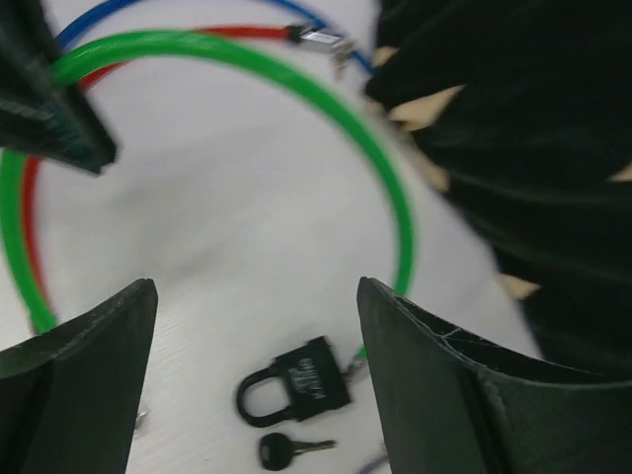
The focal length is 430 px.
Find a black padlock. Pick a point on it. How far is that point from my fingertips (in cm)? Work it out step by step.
Where the fingertips would meet: pixel (256, 286), depth: about 15.0 cm
Black padlock: pixel (300, 381), depth: about 33.2 cm
Forward = object depth - fingertip depth = 33.2 - 15.0 = 18.2 cm
Right of the fingertips: about 3.2 cm
Down from the fingertips: about 9.5 cm
Distance = sqrt(forward^2 + right^2 + down^2) = sqrt(18.2^2 + 3.2^2 + 9.5^2) = 20.8 cm
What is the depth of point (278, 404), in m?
0.345
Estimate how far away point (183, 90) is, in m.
0.459
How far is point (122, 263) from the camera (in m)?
0.377
